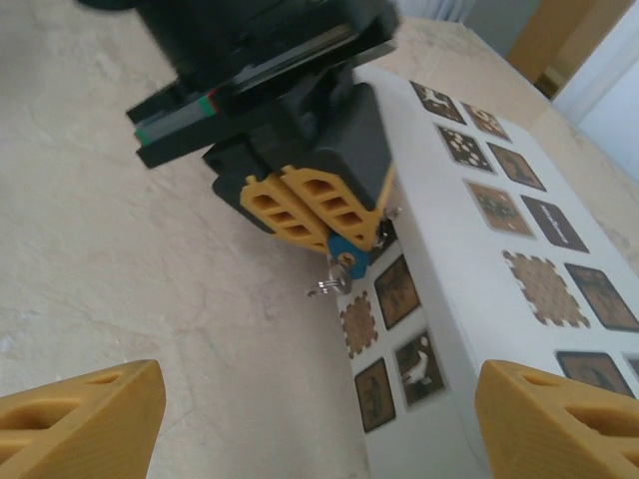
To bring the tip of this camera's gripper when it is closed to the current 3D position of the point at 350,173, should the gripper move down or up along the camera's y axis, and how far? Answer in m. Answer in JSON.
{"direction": "up", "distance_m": 0.056}

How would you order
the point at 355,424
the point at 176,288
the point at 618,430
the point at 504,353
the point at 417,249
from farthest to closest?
1. the point at 176,288
2. the point at 355,424
3. the point at 417,249
4. the point at 504,353
5. the point at 618,430

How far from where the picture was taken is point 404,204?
0.617 feet

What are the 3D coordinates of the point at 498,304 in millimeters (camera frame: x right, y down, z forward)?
(77, 29, 165)

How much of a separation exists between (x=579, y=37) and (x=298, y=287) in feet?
2.218

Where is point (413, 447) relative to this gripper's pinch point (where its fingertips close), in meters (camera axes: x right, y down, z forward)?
(0.037, 0.049, 0.060)

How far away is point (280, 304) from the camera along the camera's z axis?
26.3 centimetres

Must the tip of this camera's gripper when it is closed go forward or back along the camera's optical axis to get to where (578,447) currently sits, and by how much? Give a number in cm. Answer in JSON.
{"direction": "back", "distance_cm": 3.4}

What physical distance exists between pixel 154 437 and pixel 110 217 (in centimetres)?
21.6

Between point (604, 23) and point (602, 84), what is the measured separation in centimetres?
9.0

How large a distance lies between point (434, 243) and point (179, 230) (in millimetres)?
184

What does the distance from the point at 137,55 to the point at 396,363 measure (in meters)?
0.394

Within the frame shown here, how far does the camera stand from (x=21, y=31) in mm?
372

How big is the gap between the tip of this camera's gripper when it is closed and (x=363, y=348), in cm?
10.5

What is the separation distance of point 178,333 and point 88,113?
21.6 centimetres

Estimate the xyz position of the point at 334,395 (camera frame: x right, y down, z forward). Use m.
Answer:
(0.011, 0.095, 0.235)

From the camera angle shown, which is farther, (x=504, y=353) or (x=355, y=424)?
(x=355, y=424)

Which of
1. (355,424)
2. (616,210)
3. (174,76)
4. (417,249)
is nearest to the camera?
(417,249)

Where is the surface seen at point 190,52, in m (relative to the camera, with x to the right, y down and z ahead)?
(-0.040, -0.057, 0.122)

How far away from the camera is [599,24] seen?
0.609 meters

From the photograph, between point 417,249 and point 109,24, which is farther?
point 109,24

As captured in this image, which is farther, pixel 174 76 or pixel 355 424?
pixel 174 76

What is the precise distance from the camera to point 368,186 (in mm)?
147

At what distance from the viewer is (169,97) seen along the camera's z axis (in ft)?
0.439

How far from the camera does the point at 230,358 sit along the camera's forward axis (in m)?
0.232

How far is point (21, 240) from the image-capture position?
243mm

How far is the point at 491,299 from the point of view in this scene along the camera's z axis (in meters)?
0.165
